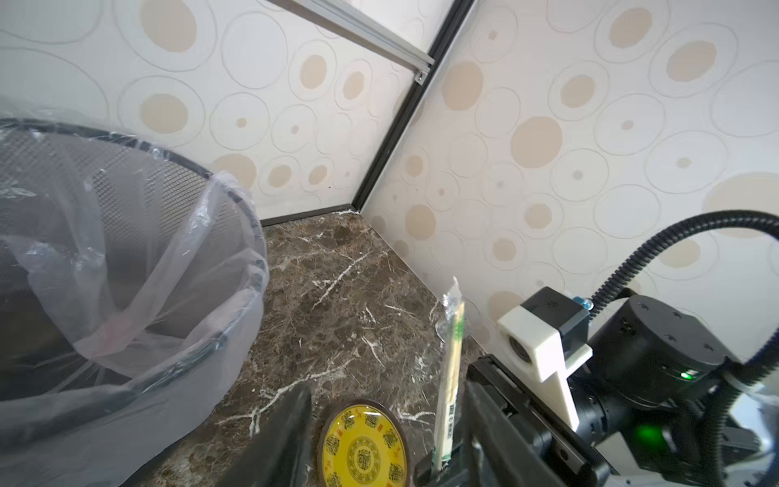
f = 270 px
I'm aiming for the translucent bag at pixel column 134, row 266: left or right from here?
Left
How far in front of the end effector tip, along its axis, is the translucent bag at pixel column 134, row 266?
7.6 inches
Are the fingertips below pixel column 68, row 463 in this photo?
No
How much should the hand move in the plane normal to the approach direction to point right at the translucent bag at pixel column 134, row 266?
Left by 10.8 inches, down by 2.6 inches
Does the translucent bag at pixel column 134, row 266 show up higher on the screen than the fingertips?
Yes
